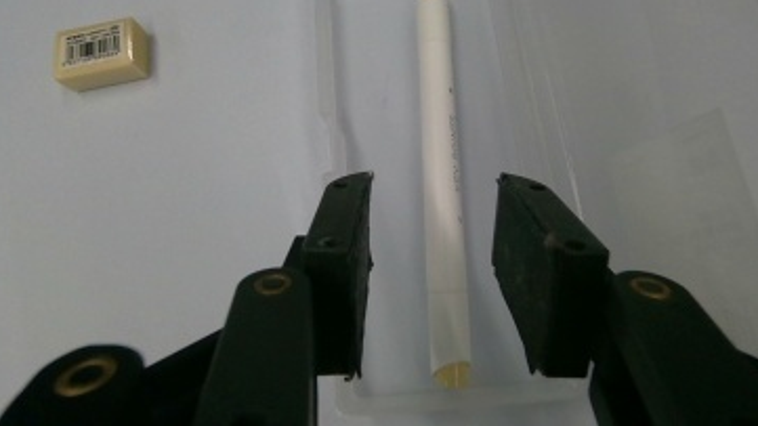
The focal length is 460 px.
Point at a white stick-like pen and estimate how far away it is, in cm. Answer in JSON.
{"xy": [446, 248], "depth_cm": 15.4}
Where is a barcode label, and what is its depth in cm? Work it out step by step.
Position in the image: (89, 45)
Endpoints: (65, 51), (122, 38)
Span in the image = sqrt((122 - 65)^2 + (51 - 38)^2) = 58 px
True span ≈ 2.4 cm
Distance from the camera = focal length * true span / span in the image = 460 * 2.4 / 58 = 19.0 cm
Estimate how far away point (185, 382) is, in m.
0.062
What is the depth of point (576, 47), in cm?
17.9
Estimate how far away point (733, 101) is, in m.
0.168
